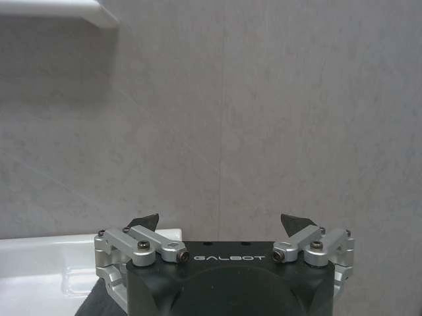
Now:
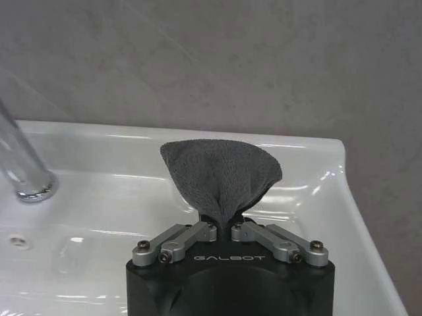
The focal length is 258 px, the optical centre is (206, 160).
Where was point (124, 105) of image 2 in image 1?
[27, 223]
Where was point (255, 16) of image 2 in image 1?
[103, 164]
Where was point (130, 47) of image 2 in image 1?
[28, 186]
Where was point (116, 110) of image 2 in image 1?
[21, 227]
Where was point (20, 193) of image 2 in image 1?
out of view
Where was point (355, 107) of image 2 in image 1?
[184, 207]
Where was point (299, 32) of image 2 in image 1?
[131, 170]
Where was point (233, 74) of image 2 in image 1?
[98, 196]
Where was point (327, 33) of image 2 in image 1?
[147, 168]
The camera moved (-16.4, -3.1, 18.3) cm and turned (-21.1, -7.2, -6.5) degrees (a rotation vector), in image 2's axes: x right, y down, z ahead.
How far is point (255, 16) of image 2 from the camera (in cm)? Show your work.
Same point in image 1: (103, 164)
Lens distortion: small
Without the rotation = (103, 164) rotated by (21.1, 7.2, 6.5) degrees = (139, 56)
Parallax in x = 139 - 255 = -116 px
Pixels from centre = 139 - 206 = -67 px
Depth = (focal length * move right - pixels from centre * move ahead) / parallax = (258 * (-16.4) - (-67) * 18.3) / (-116) = (-4231.2 - (-1226.1)) / (-116) = -3005.1 / (-116) = 25.9 cm
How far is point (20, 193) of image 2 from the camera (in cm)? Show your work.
Same point in image 1: out of view, so can't triangulate
Estimated depth ~ 32.7 cm
